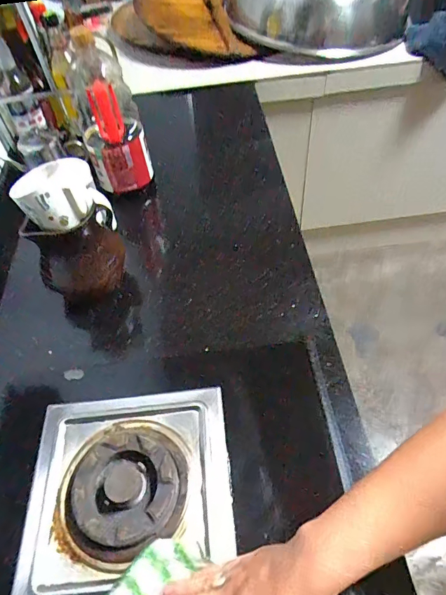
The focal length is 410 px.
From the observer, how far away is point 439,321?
1445mm

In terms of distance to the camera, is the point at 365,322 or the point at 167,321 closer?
the point at 167,321

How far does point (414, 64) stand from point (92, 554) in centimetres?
126.1

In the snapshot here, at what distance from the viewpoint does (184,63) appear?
4.459ft

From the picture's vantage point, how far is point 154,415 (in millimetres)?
529

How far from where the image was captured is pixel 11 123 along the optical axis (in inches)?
32.98

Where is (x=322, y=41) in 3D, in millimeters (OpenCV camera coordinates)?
(258, -660, 1056)

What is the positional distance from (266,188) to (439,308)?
899mm

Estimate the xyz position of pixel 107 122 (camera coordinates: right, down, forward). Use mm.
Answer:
(-203, -307, 718)

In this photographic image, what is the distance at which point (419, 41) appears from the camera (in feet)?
3.53

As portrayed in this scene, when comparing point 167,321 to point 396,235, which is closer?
point 167,321

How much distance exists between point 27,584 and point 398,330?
4.285 ft

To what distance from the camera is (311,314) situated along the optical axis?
2.082 feet

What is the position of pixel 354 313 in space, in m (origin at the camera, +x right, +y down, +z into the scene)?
(0.460, 0.055, 1.431)

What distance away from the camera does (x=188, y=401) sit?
1.774 feet

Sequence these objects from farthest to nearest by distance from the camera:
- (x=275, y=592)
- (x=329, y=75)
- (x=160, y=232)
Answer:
1. (x=329, y=75)
2. (x=160, y=232)
3. (x=275, y=592)

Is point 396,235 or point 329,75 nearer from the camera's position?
point 329,75

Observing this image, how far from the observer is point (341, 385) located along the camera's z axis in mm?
559

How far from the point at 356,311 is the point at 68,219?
111.9 centimetres

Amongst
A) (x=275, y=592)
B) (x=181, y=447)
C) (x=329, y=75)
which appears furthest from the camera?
(x=329, y=75)

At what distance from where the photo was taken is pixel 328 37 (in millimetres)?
1011

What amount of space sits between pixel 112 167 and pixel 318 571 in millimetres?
701

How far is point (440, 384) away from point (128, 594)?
1.27 m
